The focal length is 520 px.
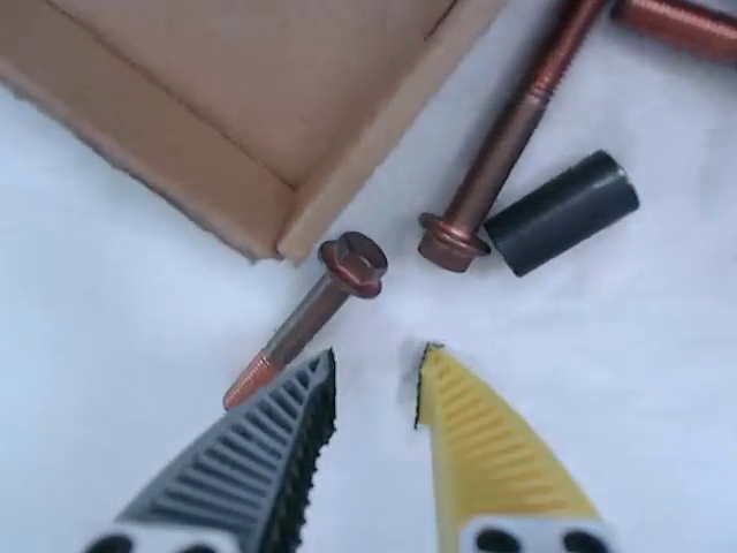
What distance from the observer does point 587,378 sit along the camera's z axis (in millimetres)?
167

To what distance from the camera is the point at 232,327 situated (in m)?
0.168

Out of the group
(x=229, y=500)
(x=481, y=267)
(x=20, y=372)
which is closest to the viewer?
(x=229, y=500)

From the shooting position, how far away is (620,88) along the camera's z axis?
0.443ft

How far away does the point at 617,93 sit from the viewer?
0.445 feet

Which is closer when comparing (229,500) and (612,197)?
(229,500)

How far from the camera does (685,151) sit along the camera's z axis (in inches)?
5.50

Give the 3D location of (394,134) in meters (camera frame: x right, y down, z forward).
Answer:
(0.005, -0.030, 0.108)

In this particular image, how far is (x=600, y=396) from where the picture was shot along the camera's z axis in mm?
169

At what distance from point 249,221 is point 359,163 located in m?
0.029

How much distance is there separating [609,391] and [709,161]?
0.075 m

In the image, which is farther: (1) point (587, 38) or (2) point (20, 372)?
(2) point (20, 372)

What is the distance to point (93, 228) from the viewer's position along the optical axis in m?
0.158

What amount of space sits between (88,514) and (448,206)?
0.602 feet

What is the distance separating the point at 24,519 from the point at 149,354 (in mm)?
102

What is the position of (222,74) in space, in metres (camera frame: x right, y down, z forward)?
(-0.039, -0.054, 0.139)

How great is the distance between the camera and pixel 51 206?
157 mm

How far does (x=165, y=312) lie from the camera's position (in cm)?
16.8

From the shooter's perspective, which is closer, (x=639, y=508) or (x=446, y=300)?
(x=446, y=300)

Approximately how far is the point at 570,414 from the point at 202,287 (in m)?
0.126

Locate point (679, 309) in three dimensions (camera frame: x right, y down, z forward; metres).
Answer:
(0.093, 0.010, 0.157)

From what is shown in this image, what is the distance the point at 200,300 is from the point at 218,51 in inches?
2.89

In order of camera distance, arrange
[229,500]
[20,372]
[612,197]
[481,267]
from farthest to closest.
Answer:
[20,372] → [481,267] → [612,197] → [229,500]
